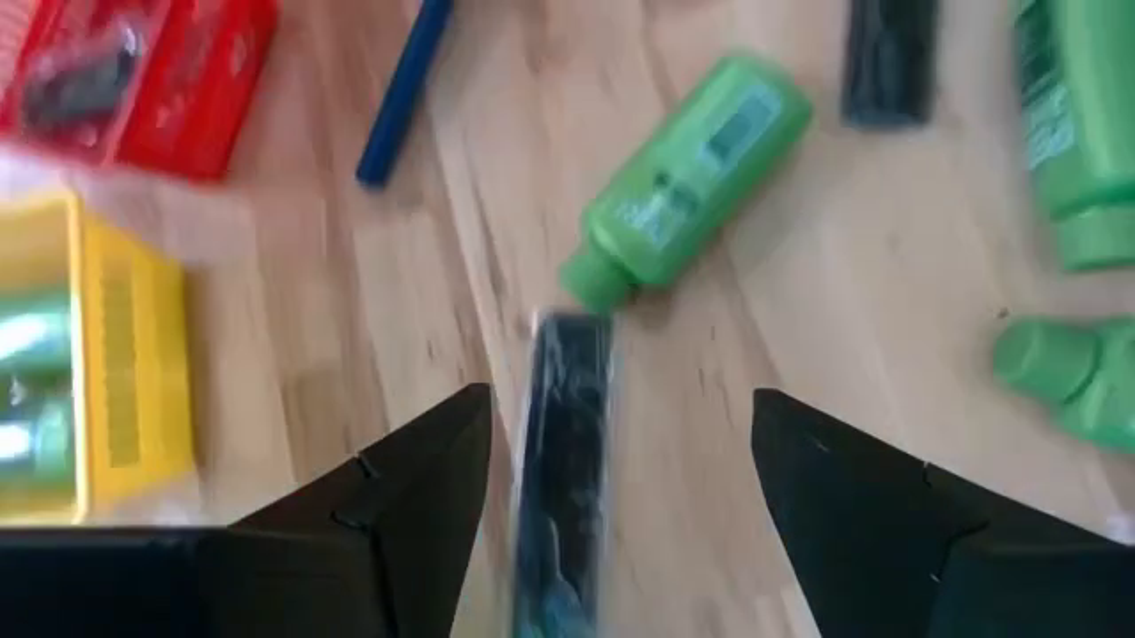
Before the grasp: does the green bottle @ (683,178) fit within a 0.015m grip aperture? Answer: No
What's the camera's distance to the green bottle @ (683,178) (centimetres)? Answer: About 17.8cm
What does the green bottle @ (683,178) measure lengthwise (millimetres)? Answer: About 97mm
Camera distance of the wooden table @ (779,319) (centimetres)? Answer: About 19.3cm
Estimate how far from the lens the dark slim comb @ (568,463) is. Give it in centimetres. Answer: About 19.7cm
